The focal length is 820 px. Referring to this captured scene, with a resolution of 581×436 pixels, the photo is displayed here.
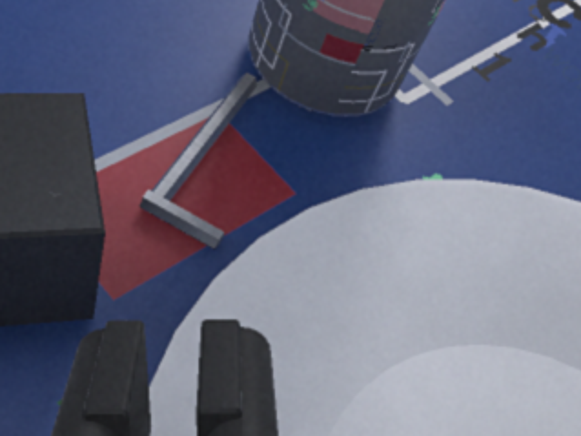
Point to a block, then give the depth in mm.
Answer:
(0,208), 168 mm

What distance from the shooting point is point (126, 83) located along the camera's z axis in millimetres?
253

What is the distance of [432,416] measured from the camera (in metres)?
0.209

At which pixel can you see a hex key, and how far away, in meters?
[188,163], 0.235 meters

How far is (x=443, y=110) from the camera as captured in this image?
0.932 ft

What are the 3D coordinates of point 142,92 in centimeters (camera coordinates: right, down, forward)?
(-4.6, -3.9, 25.3)

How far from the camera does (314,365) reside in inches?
7.99

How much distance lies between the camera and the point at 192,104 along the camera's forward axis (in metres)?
0.255

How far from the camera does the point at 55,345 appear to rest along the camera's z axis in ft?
0.646

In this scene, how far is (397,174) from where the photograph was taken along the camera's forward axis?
26.1 cm

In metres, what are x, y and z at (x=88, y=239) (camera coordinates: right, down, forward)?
(-0.043, 0.005, 0.173)

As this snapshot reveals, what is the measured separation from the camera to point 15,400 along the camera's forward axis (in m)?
0.186
